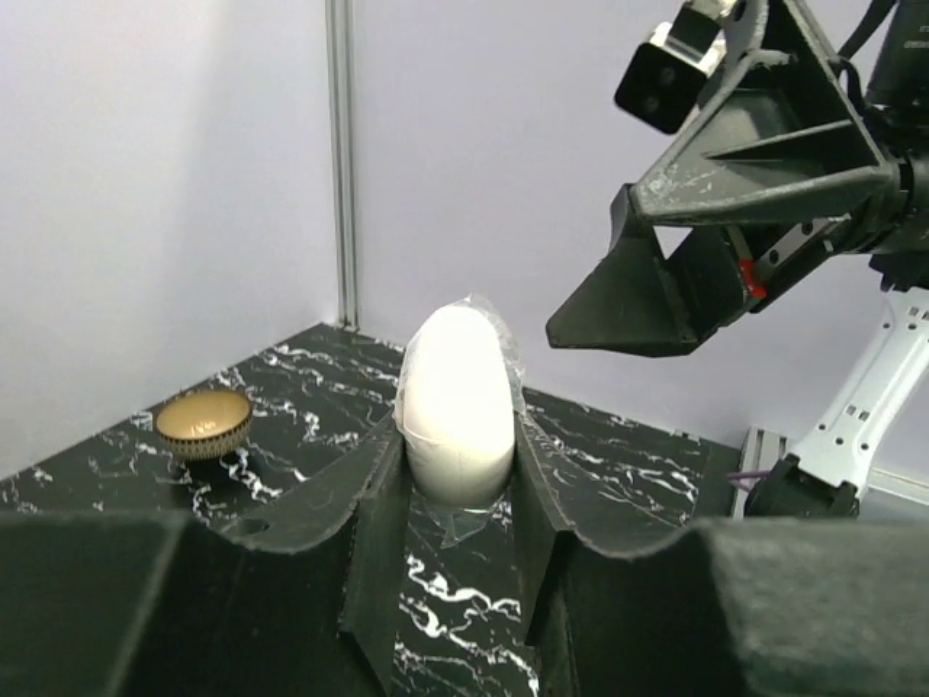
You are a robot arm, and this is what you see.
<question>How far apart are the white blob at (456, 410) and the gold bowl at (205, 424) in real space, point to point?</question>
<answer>About 66.7 cm apart.</answer>
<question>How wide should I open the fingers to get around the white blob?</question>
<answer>Probably around 2.4 cm.</answer>
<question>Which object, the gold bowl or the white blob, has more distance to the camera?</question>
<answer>The farther one is the gold bowl.</answer>
